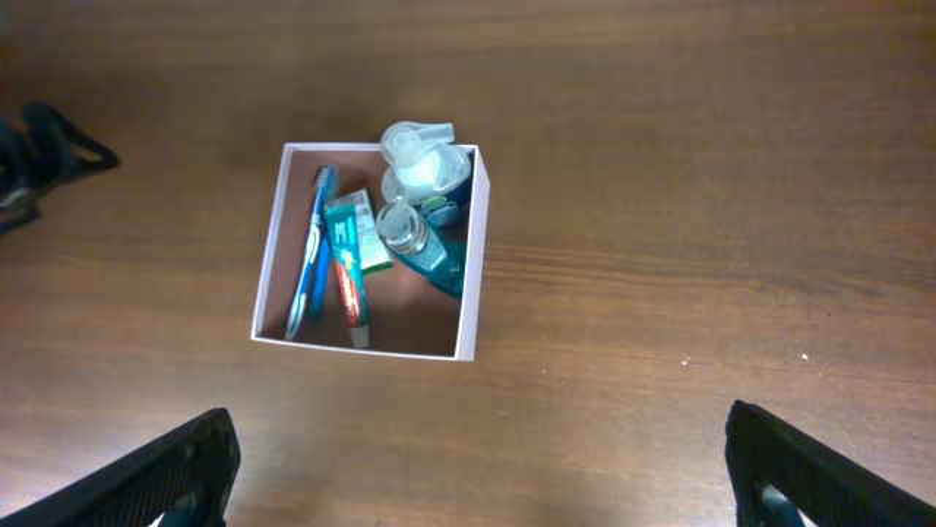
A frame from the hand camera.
Question: right of the claw: the toothpaste tube at (340, 214)? Yes or no?
Answer: no

Question: Given the gripper's current pointing direction, how far ahead of the fingertips is the blue toothbrush? No need to be exact.
Answer: 420 mm

Question: Check whether the blue toothbrush lies right of the TCP. Yes or no?
Answer: no

Question: How far should the end effector advance along its axis to be level with the toothpaste tube at (340, 214)? No need to be exact.
Answer: 380 mm

